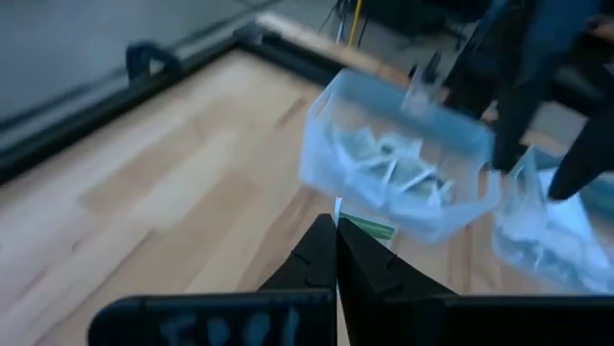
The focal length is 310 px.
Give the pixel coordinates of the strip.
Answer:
(357, 224)

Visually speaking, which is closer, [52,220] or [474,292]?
[52,220]

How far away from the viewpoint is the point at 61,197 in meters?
0.270

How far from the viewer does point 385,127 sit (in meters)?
0.431

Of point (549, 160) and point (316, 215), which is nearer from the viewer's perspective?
point (316, 215)

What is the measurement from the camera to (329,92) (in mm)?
357

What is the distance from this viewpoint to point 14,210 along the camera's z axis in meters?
0.252

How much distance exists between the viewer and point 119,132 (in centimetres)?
33.4

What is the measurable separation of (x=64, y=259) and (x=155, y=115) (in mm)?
186

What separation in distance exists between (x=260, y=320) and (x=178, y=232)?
265 millimetres

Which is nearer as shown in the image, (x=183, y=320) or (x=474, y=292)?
(x=183, y=320)

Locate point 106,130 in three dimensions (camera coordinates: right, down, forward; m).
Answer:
(-0.219, -0.049, 0.331)

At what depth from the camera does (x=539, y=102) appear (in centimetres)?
13.3

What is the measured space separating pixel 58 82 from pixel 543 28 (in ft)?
6.711

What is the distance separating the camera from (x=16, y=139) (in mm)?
276

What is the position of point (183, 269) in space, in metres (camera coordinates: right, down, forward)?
(-0.103, 0.077, 0.253)

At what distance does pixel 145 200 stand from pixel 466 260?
0.329 metres

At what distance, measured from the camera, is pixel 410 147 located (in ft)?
1.306
